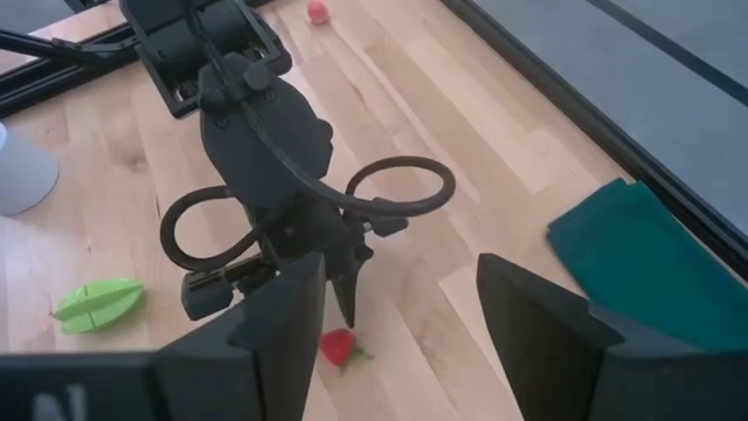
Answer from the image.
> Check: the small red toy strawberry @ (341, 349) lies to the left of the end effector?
yes
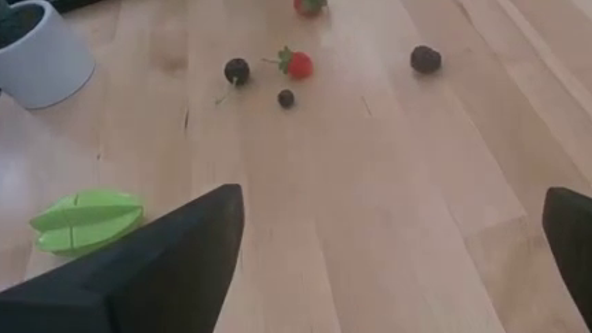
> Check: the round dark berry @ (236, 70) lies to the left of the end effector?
yes
